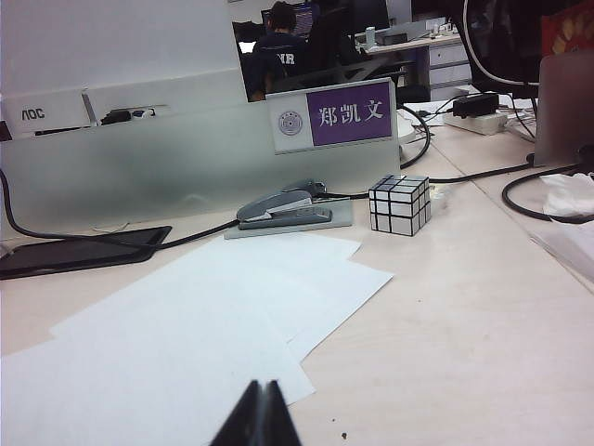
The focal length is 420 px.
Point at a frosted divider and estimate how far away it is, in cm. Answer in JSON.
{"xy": [182, 164], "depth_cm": 67.6}
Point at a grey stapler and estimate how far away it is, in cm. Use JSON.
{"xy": [290, 206], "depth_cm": 59.3}
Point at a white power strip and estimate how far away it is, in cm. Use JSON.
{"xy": [489, 124], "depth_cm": 85.0}
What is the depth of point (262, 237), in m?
0.58
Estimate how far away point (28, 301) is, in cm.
52.1
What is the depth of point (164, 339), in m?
0.41
